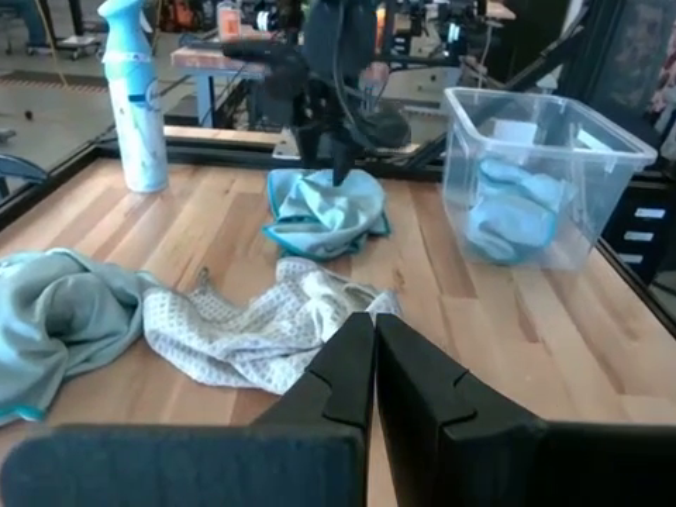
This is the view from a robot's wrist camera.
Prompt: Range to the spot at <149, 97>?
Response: 58.0 centimeters.

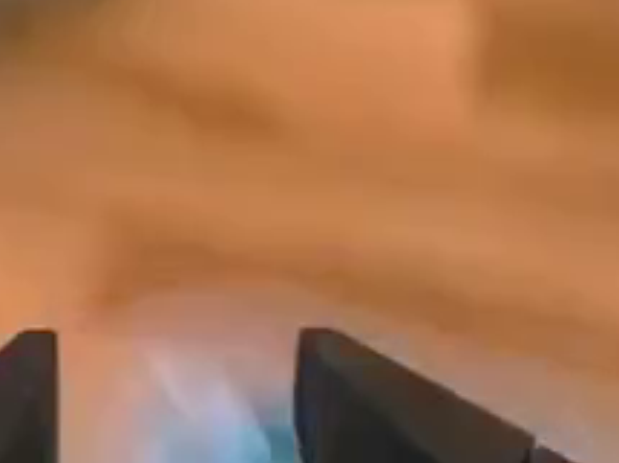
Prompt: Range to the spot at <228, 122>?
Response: 31.1 centimeters.

